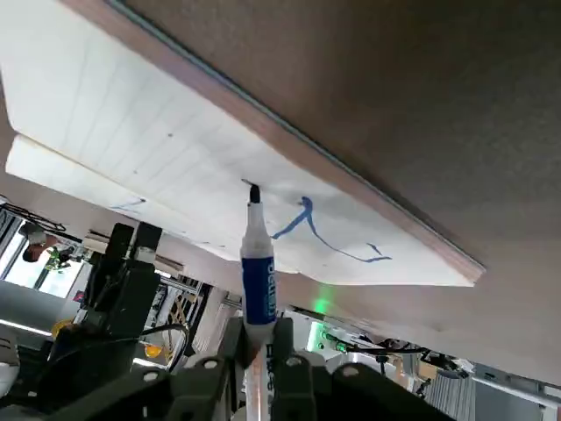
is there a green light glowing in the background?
yes, there's one

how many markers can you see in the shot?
There is one marker.

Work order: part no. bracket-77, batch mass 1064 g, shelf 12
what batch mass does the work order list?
The work order lists a batch mass of 1064 g.

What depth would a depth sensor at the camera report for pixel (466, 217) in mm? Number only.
124

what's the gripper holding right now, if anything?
a blue and white marker

